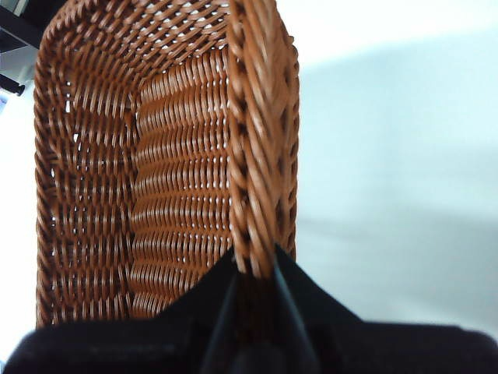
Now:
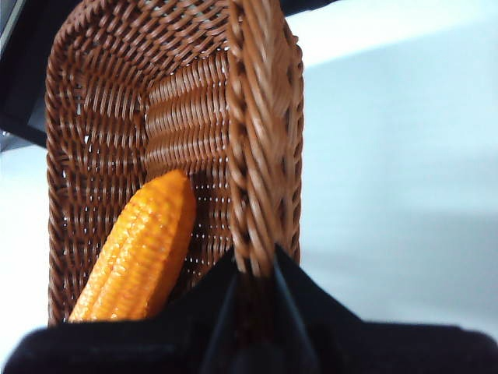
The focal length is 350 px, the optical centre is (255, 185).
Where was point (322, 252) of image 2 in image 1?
[401, 218]
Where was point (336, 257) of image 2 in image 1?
[419, 226]
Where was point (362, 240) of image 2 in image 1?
[454, 210]
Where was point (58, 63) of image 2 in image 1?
moved
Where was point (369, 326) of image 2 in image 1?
on the gripper
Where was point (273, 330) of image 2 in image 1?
on the gripper
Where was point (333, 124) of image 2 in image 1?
[427, 74]
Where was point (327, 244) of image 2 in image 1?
[408, 210]
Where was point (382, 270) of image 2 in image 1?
[477, 246]
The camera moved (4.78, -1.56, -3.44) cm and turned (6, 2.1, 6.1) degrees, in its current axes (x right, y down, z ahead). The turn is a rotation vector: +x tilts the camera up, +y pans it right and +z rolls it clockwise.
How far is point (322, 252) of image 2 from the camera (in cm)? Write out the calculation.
Match in image 1: (401, 218)
Lens distortion: small
With the camera's turn undone = (401, 218) rotated by (-6, -2.1, -6.1) degrees = (393, 240)
Parallax in x = 393 - 322 = 71 px
Pixels from centre = 393 - 255 = 138 px
Depth = (focal length * move right - pixels from centre * move ahead) / parallax = (350 * 4.78 - 138 * (-3.44)) / 71 = (1673 - (-474.72)) / 71 = 2147.72 / 71 = 30.2 cm
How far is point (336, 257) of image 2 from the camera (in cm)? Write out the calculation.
Match in image 1: (419, 226)
Lens distortion: small
With the camera's turn undone = (419, 226) rotated by (-6, -2.1, -6.1) degrees = (411, 246)
Parallax in x = 411 - 336 = 75 px
Pixels from centre = 411 - 255 = 156 px
Depth = (focal length * move right - pixels from centre * move ahead) / parallax = (350 * 4.78 - 156 * (-3.44)) / 75 = (1673 - (-536.64)) / 75 = 2209.64 / 75 = 29.5 cm
